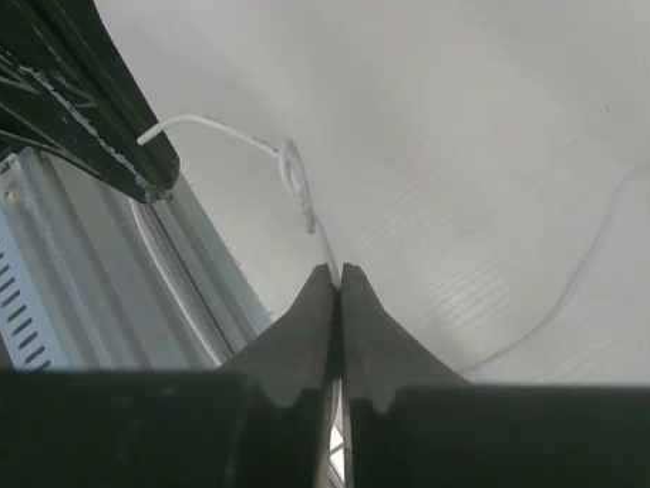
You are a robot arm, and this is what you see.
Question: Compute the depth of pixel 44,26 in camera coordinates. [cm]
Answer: 11.4 cm

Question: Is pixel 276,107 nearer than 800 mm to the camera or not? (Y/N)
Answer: Y

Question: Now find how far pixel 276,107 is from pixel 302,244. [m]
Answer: 0.093 m

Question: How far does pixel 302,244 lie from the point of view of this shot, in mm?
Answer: 333 mm

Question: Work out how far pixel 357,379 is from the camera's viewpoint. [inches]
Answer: 3.1 in

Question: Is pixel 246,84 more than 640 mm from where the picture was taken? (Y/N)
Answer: N

